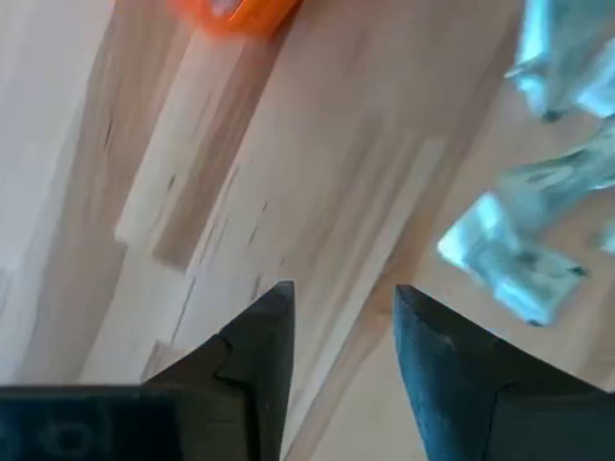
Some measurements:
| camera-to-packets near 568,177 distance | 7 inches |
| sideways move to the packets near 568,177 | 4 inches right |
